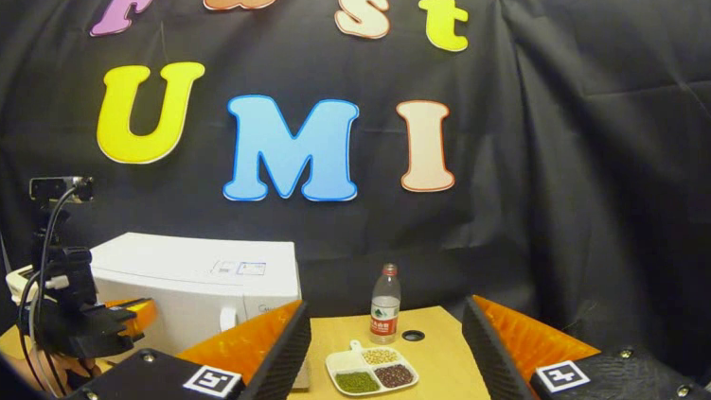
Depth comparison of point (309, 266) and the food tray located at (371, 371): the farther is point (309, 266).
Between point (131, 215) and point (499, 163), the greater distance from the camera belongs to point (499, 163).
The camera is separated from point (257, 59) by 71 cm.
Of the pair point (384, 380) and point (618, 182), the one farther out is point (618, 182).
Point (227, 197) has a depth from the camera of 71 cm.
